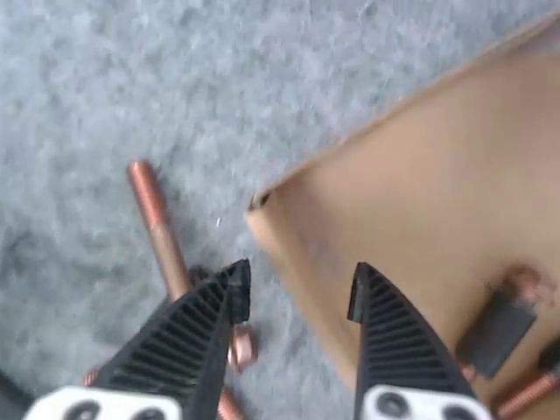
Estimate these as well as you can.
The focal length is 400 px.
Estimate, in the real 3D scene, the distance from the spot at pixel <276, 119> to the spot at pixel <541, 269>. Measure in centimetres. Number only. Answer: 14.7
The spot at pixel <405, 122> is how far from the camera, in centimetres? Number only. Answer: 17.9
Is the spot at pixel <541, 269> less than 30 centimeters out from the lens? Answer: yes
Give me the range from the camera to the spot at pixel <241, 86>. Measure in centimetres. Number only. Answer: 17.3
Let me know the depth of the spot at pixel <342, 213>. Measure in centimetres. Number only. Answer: 18.3
